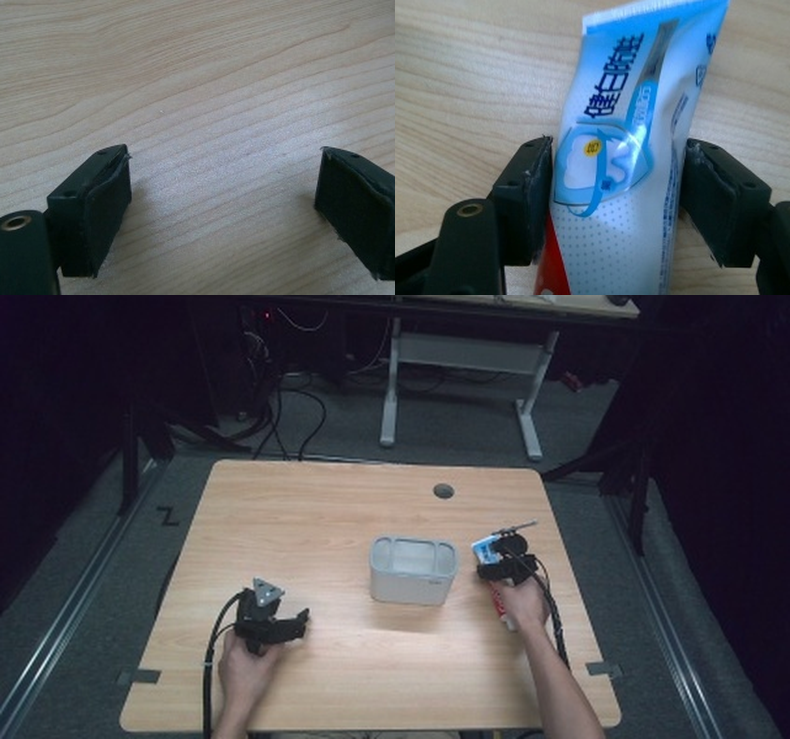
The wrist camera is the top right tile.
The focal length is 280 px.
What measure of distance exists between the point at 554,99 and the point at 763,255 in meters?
0.089

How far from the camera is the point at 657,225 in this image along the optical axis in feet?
0.240

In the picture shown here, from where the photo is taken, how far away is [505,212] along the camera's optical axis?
69mm

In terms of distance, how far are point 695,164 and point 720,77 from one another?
0.181ft

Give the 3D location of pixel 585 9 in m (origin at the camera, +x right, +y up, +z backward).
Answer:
(-0.003, 0.062, -0.127)

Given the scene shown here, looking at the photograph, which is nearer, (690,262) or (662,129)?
(662,129)

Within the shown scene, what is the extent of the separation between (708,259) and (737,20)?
0.104m

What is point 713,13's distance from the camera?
0.079 metres

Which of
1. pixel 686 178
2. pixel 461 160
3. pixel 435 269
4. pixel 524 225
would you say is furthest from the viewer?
pixel 461 160

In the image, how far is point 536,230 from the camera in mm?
75

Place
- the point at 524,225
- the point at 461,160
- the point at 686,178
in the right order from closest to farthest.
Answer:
the point at 524,225, the point at 686,178, the point at 461,160

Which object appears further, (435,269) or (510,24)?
(510,24)

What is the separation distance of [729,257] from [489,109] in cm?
10.0

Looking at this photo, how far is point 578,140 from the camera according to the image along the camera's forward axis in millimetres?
78

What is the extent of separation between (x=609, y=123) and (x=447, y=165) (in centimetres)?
7.2

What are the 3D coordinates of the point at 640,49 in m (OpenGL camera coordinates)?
(0.014, 0.027, -0.080)

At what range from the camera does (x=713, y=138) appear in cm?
11.5

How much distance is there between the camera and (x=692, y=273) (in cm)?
10.3

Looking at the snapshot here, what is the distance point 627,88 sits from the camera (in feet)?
0.258

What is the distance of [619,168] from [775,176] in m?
0.076

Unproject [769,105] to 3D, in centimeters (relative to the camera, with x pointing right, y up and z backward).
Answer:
(7.5, 1.8, -11.8)

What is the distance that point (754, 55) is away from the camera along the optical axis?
12.3cm

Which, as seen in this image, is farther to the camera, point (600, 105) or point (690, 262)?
point (690, 262)
